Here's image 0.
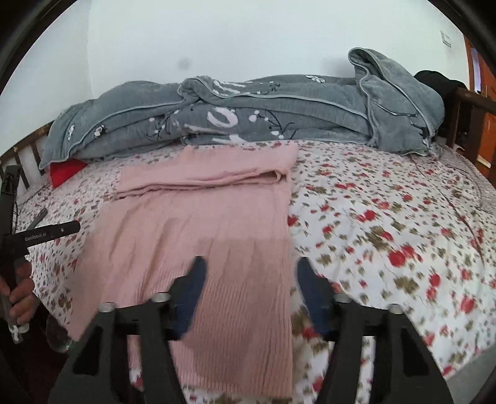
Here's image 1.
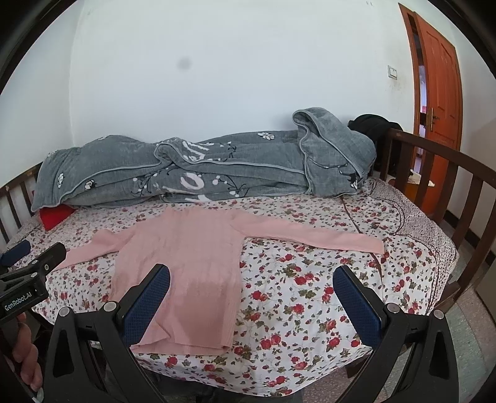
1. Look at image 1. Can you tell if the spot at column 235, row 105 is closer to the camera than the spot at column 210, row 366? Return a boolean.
false
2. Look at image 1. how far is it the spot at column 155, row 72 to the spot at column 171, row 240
Best guess: 0.949 m.
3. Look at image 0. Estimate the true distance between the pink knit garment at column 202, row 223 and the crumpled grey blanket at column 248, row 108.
Just about 0.428 m.
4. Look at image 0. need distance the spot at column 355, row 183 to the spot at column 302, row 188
approx 0.100 m
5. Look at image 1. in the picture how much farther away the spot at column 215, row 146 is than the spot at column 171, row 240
The gap is 0.339 m.
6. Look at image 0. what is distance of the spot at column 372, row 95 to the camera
The camera is 0.411 m from the spot at column 372, row 95.
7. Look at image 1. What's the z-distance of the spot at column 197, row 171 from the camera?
I'd say 0.728 m.
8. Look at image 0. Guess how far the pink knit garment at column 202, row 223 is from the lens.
0.237 m.
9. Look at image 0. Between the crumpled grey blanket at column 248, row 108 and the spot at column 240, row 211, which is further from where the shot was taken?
It would be the crumpled grey blanket at column 248, row 108.
